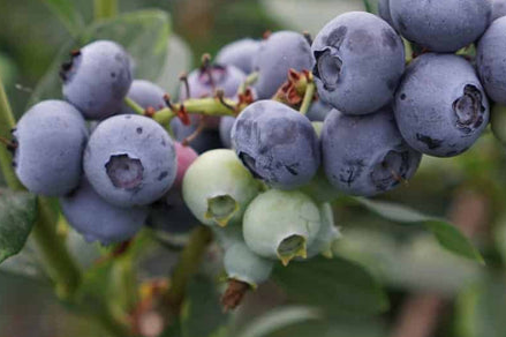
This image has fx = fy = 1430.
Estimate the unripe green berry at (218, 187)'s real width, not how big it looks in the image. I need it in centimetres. Just about 1.2 centimetres.
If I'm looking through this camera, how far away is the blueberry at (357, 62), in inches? Roughly 8.3 inches from the viewpoint.
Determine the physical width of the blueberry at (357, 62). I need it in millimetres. 15 millimetres, roughly.
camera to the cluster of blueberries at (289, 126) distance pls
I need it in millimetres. The depth is 215 millimetres.
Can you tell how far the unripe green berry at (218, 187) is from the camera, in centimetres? Around 22.5 centimetres.
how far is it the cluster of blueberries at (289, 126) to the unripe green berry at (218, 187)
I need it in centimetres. Straight line: 1.8 centimetres.
